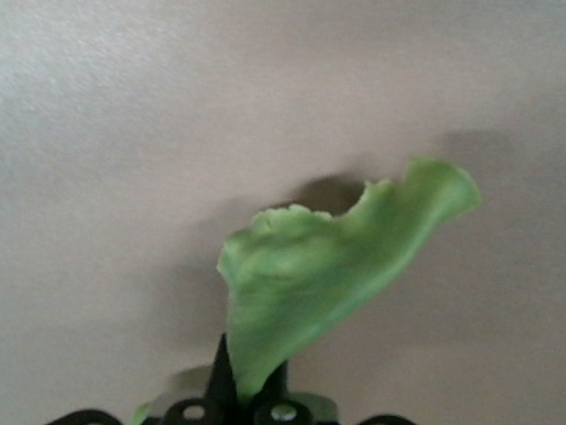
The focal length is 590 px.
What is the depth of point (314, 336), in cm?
13.7
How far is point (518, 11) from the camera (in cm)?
15.7
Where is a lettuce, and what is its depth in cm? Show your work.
Pixel: (331, 266)
Opposite edges: (226, 328), (432, 158)
Span in the image = √((432 − 226)² + (328 − 158)²) = 267 px
True span ≈ 6.6 cm
Depth = focal length × true span ÷ span in the image = 590 × 6.6 ÷ 267 = 14.6 cm
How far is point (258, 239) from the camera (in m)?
0.142
